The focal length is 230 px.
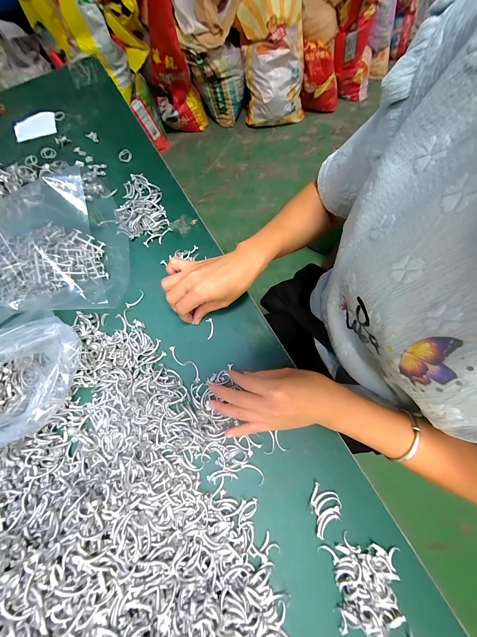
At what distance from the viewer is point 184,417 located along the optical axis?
29.7 centimetres

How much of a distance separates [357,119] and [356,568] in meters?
2.07

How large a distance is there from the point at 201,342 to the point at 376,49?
89.57 inches

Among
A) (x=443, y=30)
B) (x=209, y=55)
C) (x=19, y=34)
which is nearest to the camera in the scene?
(x=443, y=30)

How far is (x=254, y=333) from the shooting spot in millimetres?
328

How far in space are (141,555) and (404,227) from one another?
404 mm

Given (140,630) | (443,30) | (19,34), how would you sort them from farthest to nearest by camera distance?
(19,34), (140,630), (443,30)

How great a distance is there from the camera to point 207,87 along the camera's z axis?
1.30 m

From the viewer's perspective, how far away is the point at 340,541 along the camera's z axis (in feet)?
0.85

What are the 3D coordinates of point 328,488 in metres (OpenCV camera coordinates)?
(0.108, 0.203, 0.276)

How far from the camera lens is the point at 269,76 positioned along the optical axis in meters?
1.25

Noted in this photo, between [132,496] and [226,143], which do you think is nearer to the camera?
[132,496]

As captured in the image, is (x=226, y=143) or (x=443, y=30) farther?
(x=226, y=143)

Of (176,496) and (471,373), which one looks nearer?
(471,373)

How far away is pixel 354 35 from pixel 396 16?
0.60 metres

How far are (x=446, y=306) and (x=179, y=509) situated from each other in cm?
33.5

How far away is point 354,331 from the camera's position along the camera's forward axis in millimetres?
303

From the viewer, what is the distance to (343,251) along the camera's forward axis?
0.26 metres

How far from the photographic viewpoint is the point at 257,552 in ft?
0.84

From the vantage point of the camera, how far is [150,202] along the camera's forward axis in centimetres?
37.5

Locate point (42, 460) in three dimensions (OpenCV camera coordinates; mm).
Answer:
(-235, 170, 277)

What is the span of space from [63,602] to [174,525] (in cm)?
10.4

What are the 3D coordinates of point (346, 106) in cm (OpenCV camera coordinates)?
(69.3, -135.3, 148.0)
